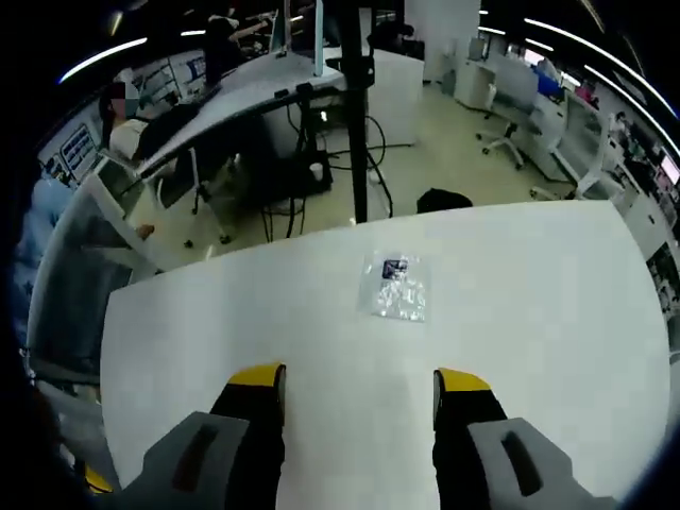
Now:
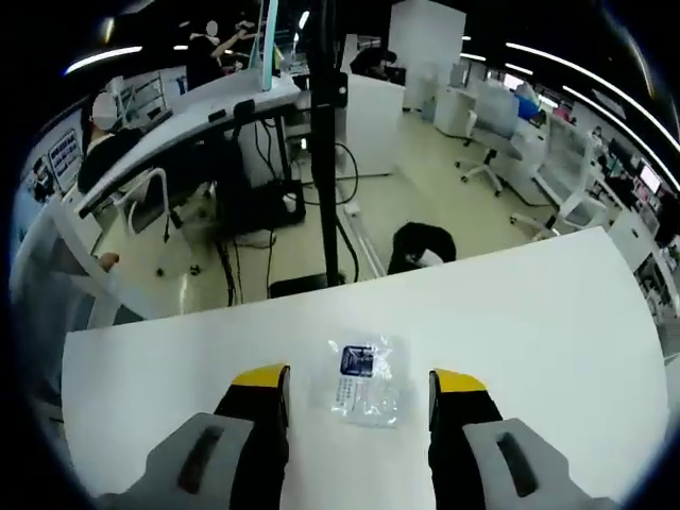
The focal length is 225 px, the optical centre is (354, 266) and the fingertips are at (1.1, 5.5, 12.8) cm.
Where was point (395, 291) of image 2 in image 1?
[414, 234]
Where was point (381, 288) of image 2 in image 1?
[402, 228]
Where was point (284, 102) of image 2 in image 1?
[331, 84]
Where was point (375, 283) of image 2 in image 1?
[397, 222]
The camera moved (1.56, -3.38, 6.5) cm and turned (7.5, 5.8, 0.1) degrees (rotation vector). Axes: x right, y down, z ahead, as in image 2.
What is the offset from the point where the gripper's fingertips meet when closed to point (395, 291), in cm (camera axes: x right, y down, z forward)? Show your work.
In image 1: (414, 234)
Lens distortion: too large to triangulate
Depth: about 17.6 cm
Right of the camera = (x - centre x) * depth / focal length = (395 - 354) * 17.6 / 225 = 3.2 cm
Down from the camera = (y - centre y) * depth / focal length = (291 - 266) * 17.6 / 225 = 2.0 cm
From the fingertips = (right, down, depth) - fingertips = (3.2, 2.0, 17.6) - (1.1, 5.5, 12.8) = (2.1, -3.5, 4.8) cm
Between the fingers? no
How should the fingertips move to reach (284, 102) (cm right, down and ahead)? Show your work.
In image 1: (331, 84)
Lens distortion: too large to triangulate
Depth: about 13.7 cm
Right of the camera: about -5.5 cm
Down from the camera: about -13.0 cm
From the fingertips = (right, down, depth) - fingertips = (-5.5, -13.0, 13.7) - (1.1, 5.5, 12.8) = (-6.6, -18.5, 0.9) cm
Between the fingers? no
